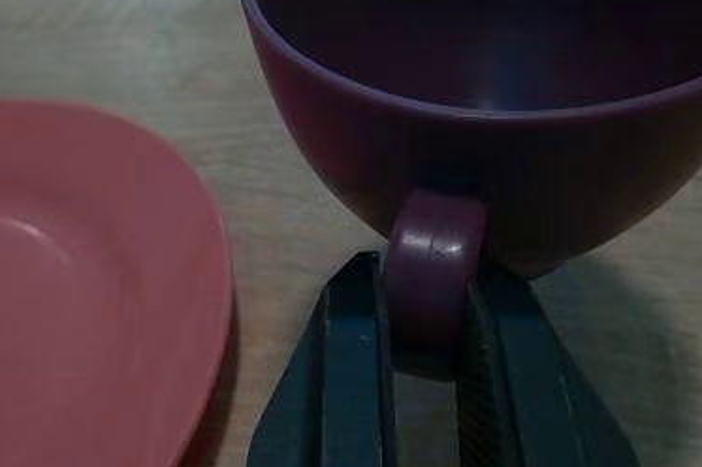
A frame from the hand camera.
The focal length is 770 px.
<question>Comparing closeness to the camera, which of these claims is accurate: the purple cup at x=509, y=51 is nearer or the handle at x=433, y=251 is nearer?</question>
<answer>the handle is nearer</answer>
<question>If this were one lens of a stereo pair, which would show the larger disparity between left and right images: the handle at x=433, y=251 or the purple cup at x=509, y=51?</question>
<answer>the handle</answer>
